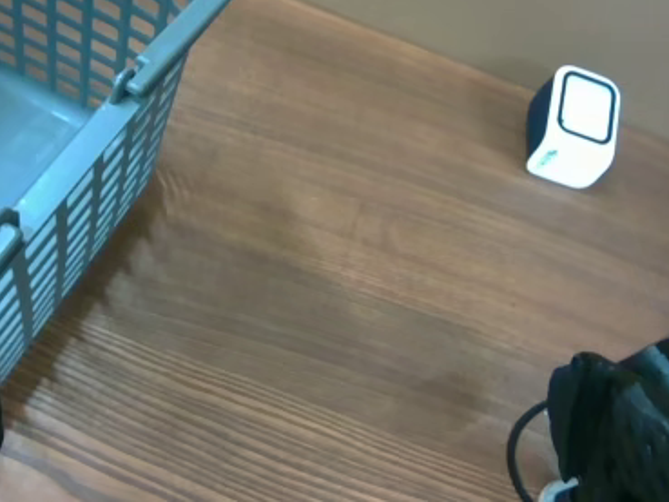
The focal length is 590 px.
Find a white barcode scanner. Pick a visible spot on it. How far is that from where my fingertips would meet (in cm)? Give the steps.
Where the fingertips would meet: at (279, 384), depth ≈ 9.5 cm
White barcode scanner: at (575, 109), depth ≈ 70.1 cm
Ahead = object depth - fingertip depth = 70.1 - 9.5 = 60.6 cm
Right of the fingertips ≈ 34.8 cm
Down from the fingertips ≈ -11.4 cm
Total distance = √(ahead² + right² + down²) = √(60.6² + 34.8² + (-11.4)²) = 70.8 cm
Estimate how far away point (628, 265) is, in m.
0.684
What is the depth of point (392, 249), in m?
0.618
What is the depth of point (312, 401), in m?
0.510
